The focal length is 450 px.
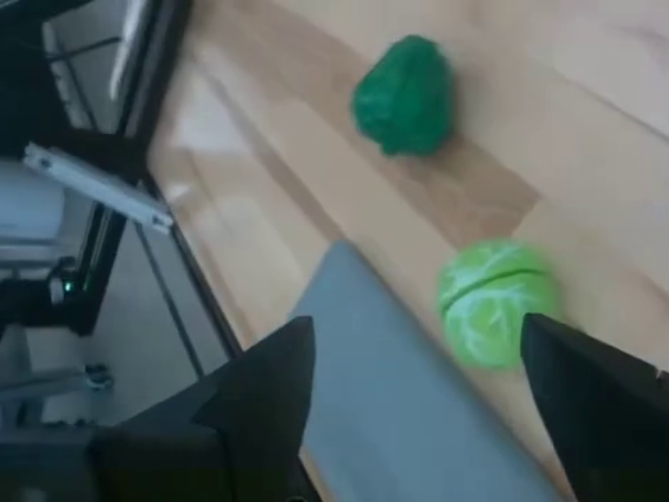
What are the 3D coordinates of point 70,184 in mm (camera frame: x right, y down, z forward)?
(-264, -67, 479)

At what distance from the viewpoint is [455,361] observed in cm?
21.9

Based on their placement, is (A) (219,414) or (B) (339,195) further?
(B) (339,195)

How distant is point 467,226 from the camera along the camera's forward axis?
8.52 inches

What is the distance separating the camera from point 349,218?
0.916 feet

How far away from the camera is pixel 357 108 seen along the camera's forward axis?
21.7 centimetres

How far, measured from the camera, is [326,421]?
0.867ft

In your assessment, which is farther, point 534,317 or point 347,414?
point 347,414

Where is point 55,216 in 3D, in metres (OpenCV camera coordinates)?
(-2.147, -0.263, 3.682)

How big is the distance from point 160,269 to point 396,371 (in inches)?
13.45

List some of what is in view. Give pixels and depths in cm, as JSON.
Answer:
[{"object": "light green toy", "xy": [495, 301], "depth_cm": 16.0}, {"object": "grey slab", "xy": [403, 391], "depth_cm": 22.6}]

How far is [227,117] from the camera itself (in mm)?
397

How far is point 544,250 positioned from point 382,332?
93mm

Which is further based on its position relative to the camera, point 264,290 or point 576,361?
point 264,290

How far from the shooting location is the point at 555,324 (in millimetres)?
94

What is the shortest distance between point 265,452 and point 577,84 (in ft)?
0.60

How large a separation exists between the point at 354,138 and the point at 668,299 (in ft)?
0.61

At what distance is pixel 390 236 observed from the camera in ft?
0.83
